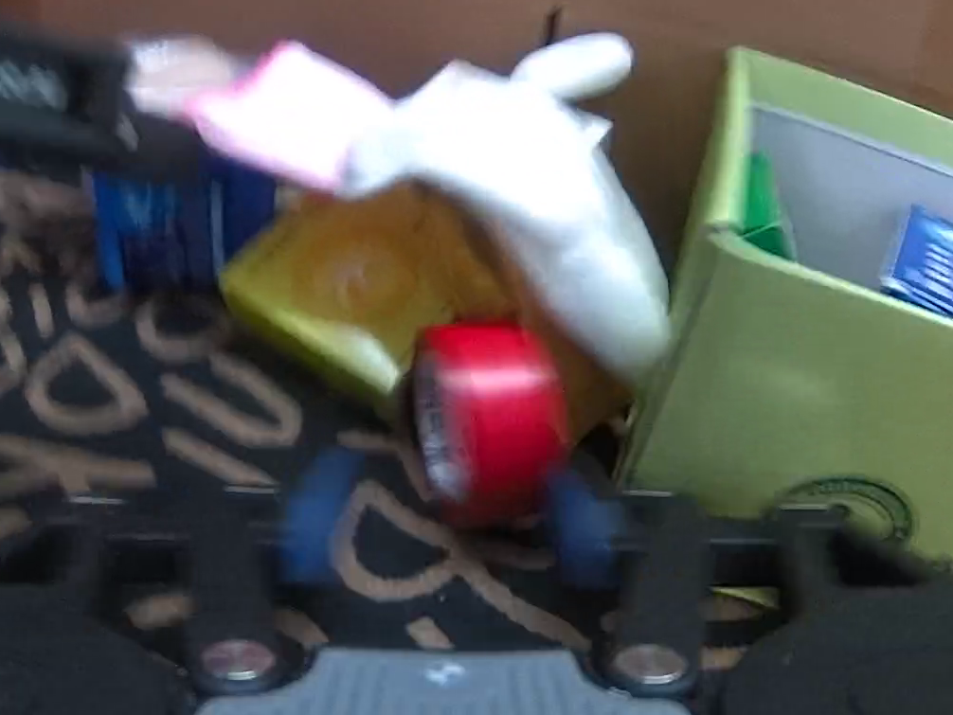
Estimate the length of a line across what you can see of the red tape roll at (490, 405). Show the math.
True size ≈ 4.4 cm
Opposite edges: (485, 324), (497, 522)
Apparent size = √((497 - 485)² + (522 - 324)²) = 198 px
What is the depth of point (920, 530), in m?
0.104
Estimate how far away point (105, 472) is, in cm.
16.8
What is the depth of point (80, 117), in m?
0.111
